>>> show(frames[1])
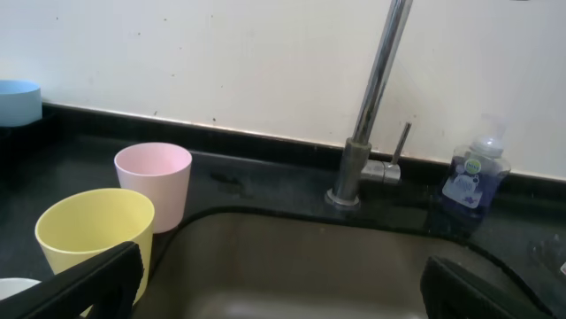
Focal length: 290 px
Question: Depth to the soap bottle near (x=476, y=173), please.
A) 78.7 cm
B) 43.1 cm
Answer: B)

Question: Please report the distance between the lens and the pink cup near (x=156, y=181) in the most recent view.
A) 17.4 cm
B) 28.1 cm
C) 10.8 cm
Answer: B)

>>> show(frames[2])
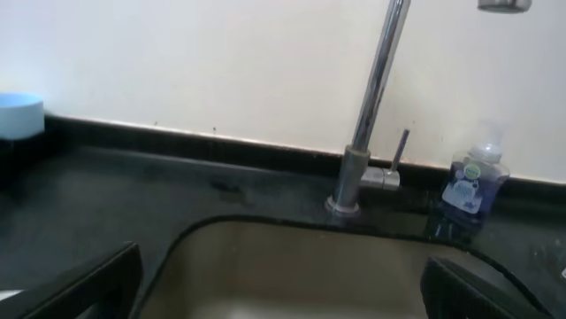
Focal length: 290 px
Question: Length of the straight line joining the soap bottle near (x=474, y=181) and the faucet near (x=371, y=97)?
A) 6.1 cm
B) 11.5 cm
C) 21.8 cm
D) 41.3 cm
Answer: C)

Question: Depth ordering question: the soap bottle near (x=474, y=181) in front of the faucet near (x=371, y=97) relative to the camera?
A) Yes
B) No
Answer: B)

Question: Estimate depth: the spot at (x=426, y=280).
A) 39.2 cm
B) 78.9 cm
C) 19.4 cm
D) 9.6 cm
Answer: D)

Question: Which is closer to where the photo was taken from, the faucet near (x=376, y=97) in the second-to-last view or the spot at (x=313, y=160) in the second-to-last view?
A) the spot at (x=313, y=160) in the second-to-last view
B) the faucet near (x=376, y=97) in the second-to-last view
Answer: B)

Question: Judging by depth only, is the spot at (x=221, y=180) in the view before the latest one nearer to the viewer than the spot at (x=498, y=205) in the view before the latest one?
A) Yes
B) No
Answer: A)

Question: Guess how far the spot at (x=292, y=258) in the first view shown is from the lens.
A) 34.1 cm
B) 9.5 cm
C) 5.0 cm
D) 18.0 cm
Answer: A)

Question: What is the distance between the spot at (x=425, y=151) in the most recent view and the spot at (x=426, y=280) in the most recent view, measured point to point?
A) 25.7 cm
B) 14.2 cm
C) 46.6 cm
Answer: C)

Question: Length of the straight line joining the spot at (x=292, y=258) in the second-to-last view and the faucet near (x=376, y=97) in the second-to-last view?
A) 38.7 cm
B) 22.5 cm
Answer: B)

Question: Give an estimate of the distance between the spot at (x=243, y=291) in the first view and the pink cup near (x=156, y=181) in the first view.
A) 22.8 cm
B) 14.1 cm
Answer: B)

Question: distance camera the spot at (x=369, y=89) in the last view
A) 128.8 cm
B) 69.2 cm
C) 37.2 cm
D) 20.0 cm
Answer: C)

